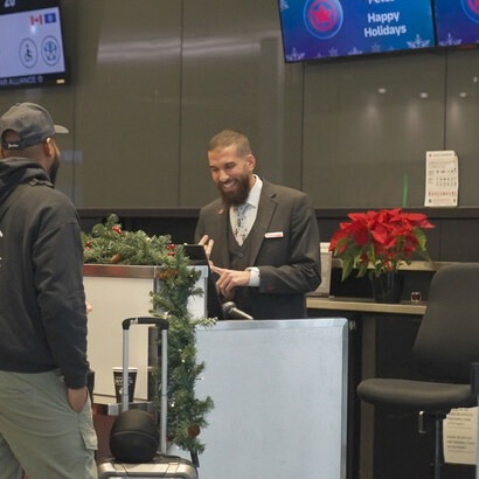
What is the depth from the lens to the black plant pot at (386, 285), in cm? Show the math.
Edge pixels: (370, 286), (403, 286)
Physical size across the line of sight ~ 14.3 cm
Size in the image = 403 - 370 = 33 px
Focal length ~ 1170 px
Depth = focal length * physical size / size in the image = 1170 * 14.3 / 33 = 507.0 cm
